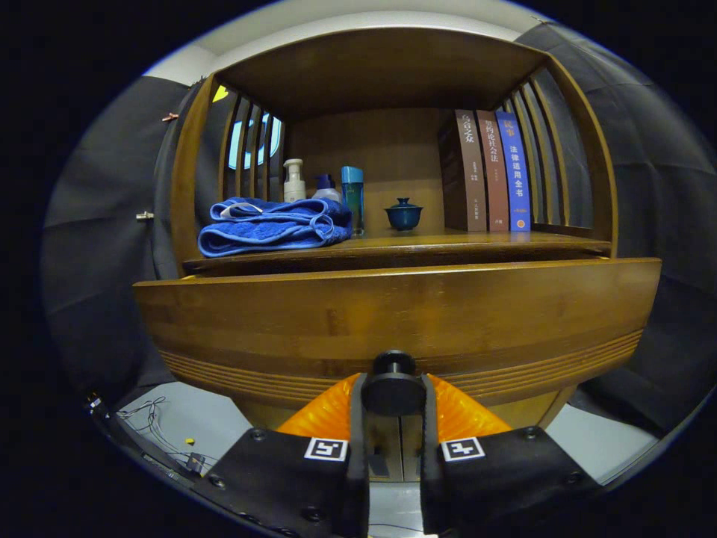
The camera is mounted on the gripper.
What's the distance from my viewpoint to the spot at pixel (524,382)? Roughly 137 millimeters.
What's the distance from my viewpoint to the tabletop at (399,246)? Roughly 210 millimeters.
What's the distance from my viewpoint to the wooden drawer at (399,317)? Roughly 149 millimeters.
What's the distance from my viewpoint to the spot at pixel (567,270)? Roughly 124 millimeters.
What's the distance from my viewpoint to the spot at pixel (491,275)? Roughly 136 millimeters.
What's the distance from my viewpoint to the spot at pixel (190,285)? Roughly 173 millimeters.
